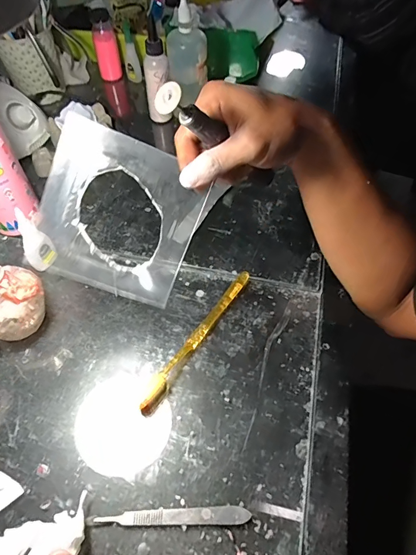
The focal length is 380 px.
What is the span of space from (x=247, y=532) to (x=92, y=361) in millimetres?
207

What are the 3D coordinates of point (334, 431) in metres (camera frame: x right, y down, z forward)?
(0.114, 0.139, 0.343)

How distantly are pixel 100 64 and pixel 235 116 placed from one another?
533 millimetres

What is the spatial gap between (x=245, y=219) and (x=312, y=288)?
0.438 ft

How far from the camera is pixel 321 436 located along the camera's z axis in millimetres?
342

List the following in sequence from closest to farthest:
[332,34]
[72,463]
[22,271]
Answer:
[72,463] → [22,271] → [332,34]

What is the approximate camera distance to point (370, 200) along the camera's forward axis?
1.136 ft

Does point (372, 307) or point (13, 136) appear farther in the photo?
point (13, 136)

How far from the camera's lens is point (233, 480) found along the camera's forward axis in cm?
32.2

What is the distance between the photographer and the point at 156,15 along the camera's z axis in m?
0.73

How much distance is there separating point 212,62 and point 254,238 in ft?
1.42

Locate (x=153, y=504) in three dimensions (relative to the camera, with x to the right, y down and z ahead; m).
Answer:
(-0.044, 0.185, 0.311)

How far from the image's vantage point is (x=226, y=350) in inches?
15.40

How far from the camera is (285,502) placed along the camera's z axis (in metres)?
0.31

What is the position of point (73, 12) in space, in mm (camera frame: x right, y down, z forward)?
(-255, -503, 723)

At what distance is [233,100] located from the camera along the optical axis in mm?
298

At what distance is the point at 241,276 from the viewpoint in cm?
43.8

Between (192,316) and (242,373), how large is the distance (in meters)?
0.08

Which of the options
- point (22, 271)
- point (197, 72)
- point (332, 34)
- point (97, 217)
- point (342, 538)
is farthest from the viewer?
point (332, 34)

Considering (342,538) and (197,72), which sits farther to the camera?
(197,72)

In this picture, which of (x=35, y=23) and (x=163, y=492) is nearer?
(x=163, y=492)

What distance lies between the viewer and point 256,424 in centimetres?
34.8

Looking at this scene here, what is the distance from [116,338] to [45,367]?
0.246 ft
